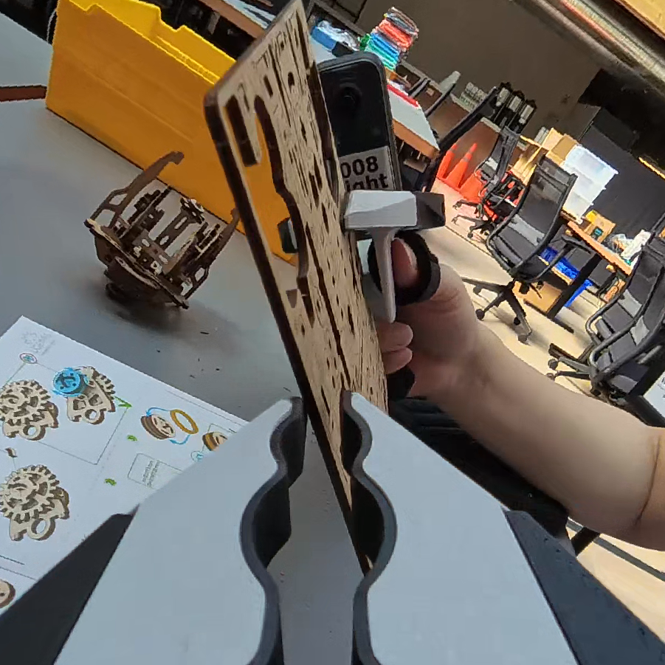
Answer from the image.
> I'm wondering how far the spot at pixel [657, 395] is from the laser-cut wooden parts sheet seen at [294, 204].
99.5 cm
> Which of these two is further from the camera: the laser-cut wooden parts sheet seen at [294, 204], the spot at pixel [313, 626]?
The spot at pixel [313, 626]
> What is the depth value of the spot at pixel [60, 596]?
7.5 cm
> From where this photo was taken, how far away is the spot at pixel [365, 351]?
23.8 cm
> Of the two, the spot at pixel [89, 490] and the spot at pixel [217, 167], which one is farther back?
The spot at pixel [217, 167]
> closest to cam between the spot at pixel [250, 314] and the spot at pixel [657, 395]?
The spot at pixel [250, 314]
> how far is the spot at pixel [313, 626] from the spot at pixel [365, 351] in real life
12.5 cm
